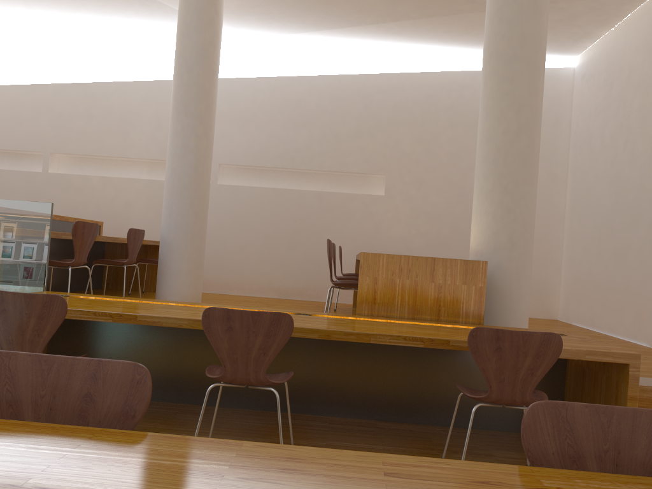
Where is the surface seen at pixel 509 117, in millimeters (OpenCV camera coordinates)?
(1236, -858, 3812)

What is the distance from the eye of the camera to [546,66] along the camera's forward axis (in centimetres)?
712

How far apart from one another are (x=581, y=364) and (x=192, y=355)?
86.9 inches

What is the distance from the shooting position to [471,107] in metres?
7.03

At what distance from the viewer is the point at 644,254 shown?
5009 millimetres

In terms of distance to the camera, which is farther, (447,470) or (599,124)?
(599,124)

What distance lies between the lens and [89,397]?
3.79 ft

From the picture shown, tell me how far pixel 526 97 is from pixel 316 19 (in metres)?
3.32

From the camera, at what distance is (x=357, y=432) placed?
3062 millimetres

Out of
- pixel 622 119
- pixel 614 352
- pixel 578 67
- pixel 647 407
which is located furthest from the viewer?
pixel 578 67

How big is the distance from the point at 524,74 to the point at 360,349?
7.07 feet

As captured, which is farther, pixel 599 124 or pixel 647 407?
pixel 599 124

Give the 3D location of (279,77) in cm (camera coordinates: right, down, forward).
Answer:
(-58, -211, 715)

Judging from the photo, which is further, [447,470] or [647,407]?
[647,407]

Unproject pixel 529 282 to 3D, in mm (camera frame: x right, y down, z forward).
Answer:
(1390, 259, 3858)

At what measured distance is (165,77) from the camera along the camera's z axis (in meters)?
7.34

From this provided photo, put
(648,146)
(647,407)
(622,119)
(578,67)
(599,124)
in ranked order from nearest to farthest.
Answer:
(647,407)
(648,146)
(622,119)
(599,124)
(578,67)

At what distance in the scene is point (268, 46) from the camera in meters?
7.29

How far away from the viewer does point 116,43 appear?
7.38m

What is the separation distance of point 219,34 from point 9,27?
3728 mm

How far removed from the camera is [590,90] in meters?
6.45

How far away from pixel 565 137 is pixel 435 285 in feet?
14.9

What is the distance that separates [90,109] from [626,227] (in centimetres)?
638
